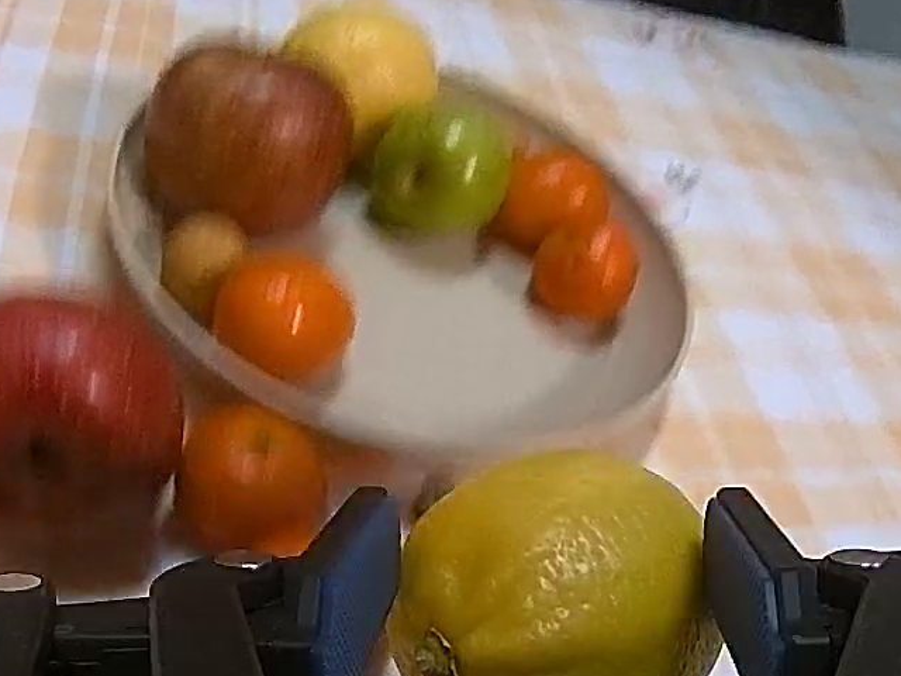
To bring the red apple located at x=242, y=144 horizontally closer to the yellow lemon, is moving it leftward in the image the wrong way?
yes
If the orange located at x=251, y=472 were pushed directly away from the centre of the photo, which way would it move in the image, left or right?
left
Should I tell a person facing the camera to turn to their right from the orange located at x=251, y=472 to find the green apple located at x=441, y=168?
no
Which direction, left or right as seen by the camera, moves the red apple located at x=242, y=144 horizontally farther from the yellow lemon?
left
